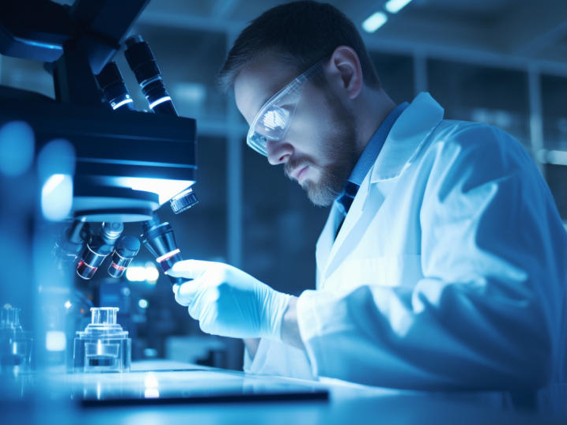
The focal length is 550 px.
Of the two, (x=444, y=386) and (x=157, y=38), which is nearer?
(x=444, y=386)

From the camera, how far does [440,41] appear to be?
422cm

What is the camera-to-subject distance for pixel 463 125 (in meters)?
1.22

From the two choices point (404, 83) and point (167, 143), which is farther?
point (404, 83)

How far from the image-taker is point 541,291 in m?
0.90

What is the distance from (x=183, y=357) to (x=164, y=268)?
1.85 meters

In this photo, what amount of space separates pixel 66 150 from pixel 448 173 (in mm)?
696

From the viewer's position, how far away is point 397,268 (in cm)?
118

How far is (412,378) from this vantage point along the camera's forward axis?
0.85m

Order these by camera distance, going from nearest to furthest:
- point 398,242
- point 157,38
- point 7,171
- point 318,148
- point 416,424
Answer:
point 416,424 → point 7,171 → point 398,242 → point 318,148 → point 157,38

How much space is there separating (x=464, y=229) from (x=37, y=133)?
28.0 inches

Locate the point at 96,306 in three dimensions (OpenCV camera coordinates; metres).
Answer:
(-0.52, 0.26, 1.51)

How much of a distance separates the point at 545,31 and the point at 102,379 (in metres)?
4.08

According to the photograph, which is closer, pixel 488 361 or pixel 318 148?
pixel 488 361

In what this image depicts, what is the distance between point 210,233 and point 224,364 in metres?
1.29

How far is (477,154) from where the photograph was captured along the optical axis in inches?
42.0

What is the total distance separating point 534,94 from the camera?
4418mm

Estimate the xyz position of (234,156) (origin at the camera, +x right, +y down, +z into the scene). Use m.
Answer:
(-0.34, -0.39, 3.81)

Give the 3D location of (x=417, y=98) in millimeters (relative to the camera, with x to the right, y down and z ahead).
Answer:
(364, -309, 1488)

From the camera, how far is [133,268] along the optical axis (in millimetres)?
1429

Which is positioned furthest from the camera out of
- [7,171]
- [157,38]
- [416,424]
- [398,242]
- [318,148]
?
[157,38]

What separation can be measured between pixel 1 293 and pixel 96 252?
0.16 m

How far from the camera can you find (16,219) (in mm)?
823
